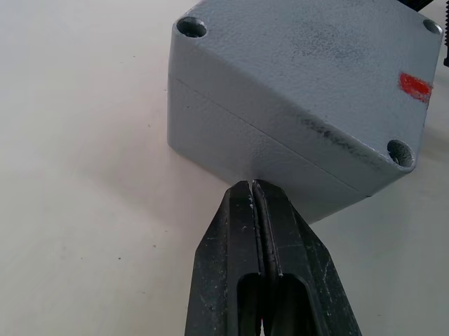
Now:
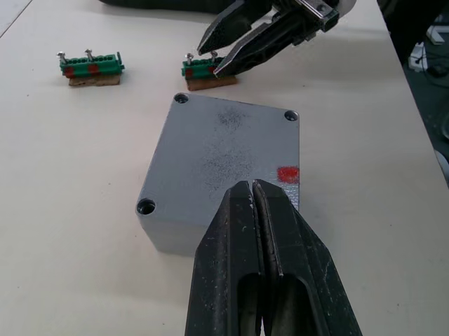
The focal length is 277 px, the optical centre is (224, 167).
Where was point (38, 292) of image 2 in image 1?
out of view
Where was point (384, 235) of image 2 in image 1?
out of view
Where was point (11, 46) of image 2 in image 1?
out of view
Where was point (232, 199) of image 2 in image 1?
on the gripper
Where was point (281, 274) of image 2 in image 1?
on the gripper
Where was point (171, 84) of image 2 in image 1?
out of view
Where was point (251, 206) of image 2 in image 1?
on the gripper
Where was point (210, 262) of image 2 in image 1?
on the gripper
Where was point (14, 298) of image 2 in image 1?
out of view
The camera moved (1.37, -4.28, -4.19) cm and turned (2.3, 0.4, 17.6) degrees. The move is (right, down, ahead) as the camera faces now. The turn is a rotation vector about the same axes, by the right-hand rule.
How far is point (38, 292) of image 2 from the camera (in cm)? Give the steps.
In image 1: out of view, so can't triangulate
Estimated depth: about 13.5 cm
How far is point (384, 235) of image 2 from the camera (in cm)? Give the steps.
In image 1: out of view, so can't triangulate
Estimated depth: about 15.9 cm
